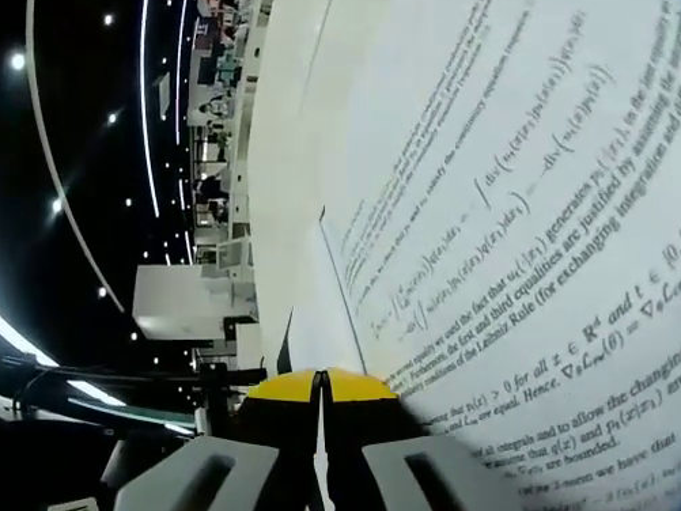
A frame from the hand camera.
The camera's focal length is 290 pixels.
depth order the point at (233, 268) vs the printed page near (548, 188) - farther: point at (233, 268)
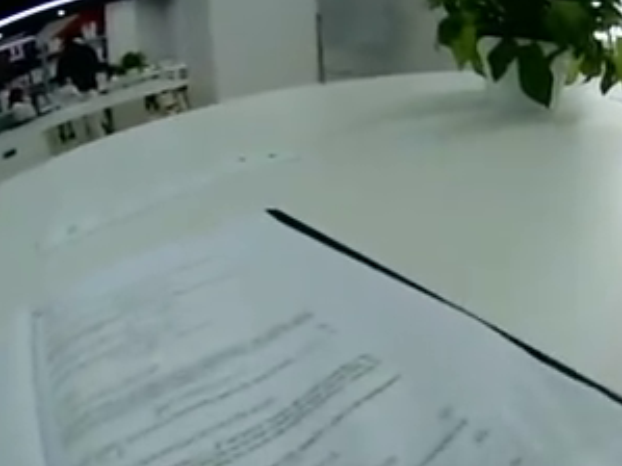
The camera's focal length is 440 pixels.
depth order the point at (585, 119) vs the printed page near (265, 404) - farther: point at (585, 119)
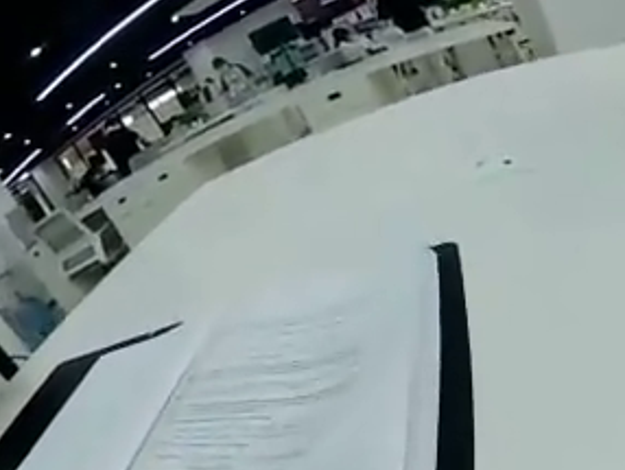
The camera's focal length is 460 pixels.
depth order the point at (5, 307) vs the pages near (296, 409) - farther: point at (5, 307)
